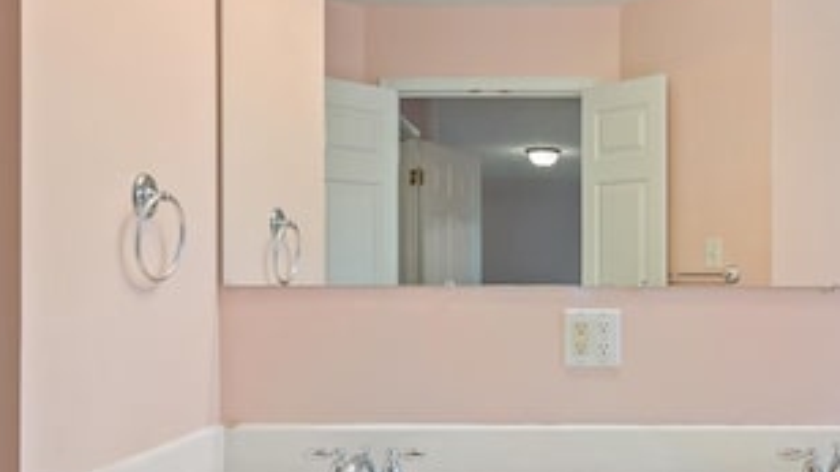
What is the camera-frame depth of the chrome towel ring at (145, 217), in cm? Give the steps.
Edges: (150, 174), (153, 286)
Physical size across the view ≈ 18.1 cm
Apparent size = √((153 - 150)² + (286 - 174)²) = 112 px
Focal length ≈ 910 px
Depth = focal length · physical size / apparent size = 910 · 18.1 / 112 = 147.1 cm
